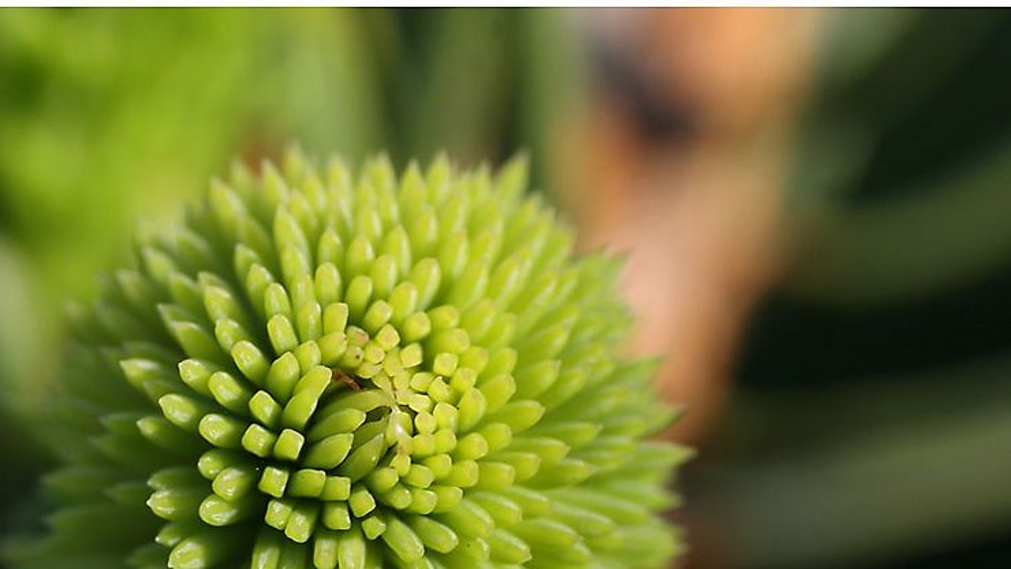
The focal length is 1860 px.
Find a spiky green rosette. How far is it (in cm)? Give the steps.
Position in the image: (358, 472)
Opposite edges: (19, 560), (670, 417)
Apparent span = sqrt((670 - 19)**2 + (560 - 417)**2) = 667 px
Physical span ~ 2.6 cm
Distance from the camera = focal length * physical span / apparent span = 1860 * 2.6 / 667 = 7.3 cm
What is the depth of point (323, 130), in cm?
10.1
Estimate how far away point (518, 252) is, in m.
0.07
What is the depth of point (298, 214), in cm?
7.4
